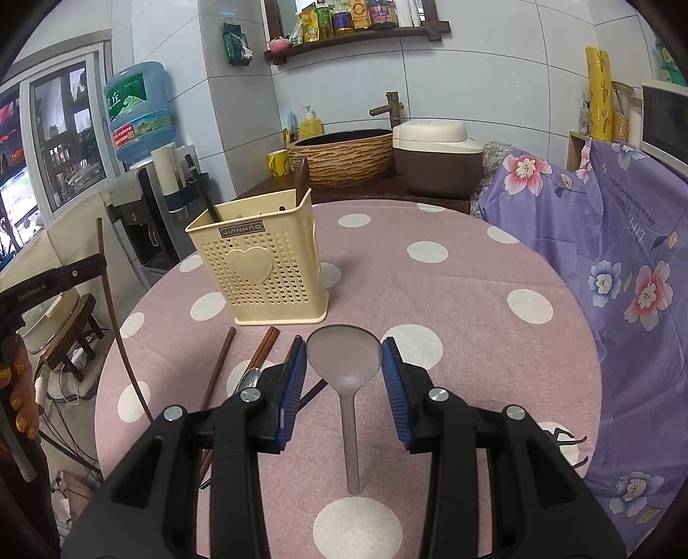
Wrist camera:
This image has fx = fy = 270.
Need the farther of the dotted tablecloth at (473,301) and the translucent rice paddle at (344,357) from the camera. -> That would be the dotted tablecloth.
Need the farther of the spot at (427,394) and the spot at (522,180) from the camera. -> That would be the spot at (522,180).
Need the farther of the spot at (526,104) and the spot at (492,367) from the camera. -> That would be the spot at (526,104).
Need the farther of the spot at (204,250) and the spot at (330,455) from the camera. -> That would be the spot at (204,250).
